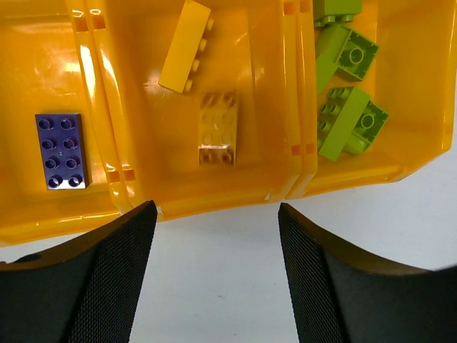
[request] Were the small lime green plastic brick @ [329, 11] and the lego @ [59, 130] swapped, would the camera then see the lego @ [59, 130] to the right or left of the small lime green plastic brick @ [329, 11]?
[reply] right
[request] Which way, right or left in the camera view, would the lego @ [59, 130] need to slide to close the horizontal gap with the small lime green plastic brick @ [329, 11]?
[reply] right
